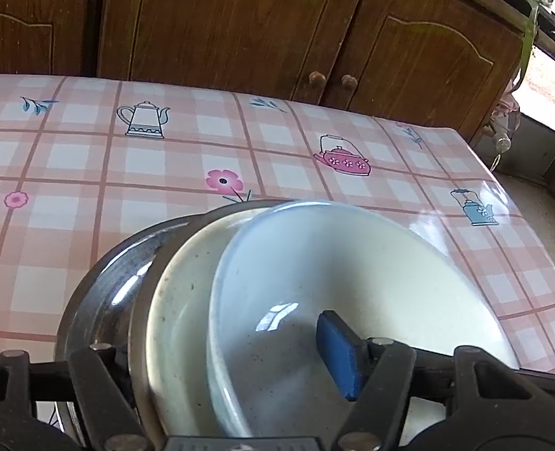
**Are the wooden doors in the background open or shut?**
The wooden doors are shut.

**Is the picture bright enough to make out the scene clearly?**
Yes, it is well lit

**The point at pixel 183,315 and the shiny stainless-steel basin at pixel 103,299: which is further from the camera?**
shiny stainless-steel basin

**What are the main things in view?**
Stacked dishes, a patterned tabletop, wooden cabinet doors and black gripper parts

